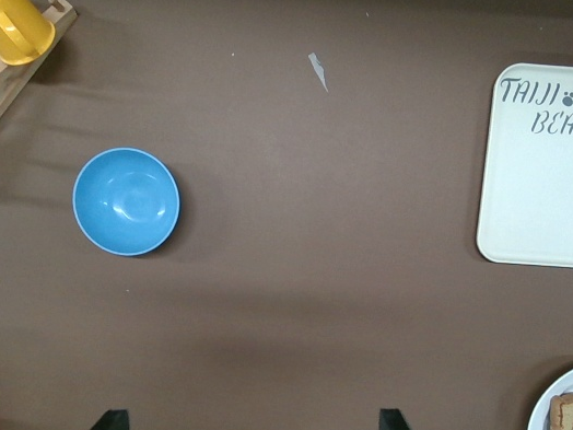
Sharing only one half of the picture, right or left, which half would mostly show the blue bowl at (124, 193)? Left
Assuming grippers parked at each side edge of the image and the closer one picks things up, will the left gripper pick up the white plate at (554, 201)? No
